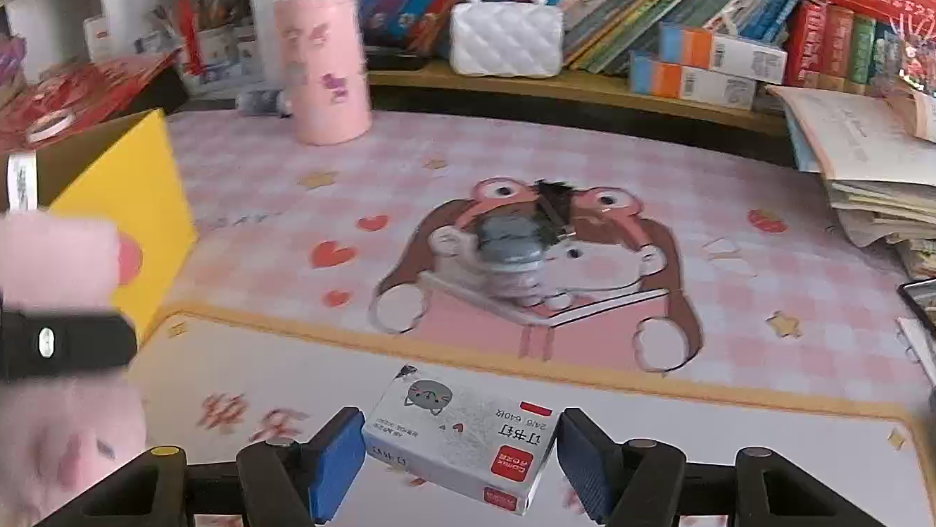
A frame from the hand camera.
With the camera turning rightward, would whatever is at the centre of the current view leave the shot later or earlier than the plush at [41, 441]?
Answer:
later
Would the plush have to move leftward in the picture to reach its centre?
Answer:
no
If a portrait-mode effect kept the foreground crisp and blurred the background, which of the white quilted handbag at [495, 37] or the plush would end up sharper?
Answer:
the plush
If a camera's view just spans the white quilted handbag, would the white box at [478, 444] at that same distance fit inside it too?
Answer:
yes
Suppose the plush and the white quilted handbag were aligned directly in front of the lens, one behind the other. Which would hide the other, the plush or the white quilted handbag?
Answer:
the plush
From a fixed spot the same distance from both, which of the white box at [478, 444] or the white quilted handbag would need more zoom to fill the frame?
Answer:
the white box
